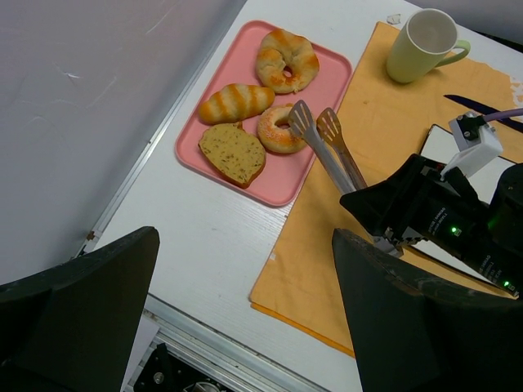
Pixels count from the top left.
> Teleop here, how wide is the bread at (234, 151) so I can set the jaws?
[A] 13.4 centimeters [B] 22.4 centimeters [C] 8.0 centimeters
[C] 8.0 centimeters
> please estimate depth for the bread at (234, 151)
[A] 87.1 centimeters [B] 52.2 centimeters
[B] 52.2 centimeters
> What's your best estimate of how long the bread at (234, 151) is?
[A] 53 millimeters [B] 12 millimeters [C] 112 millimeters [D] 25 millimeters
[C] 112 millimeters
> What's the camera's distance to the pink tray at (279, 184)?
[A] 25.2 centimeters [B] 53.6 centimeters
[B] 53.6 centimeters
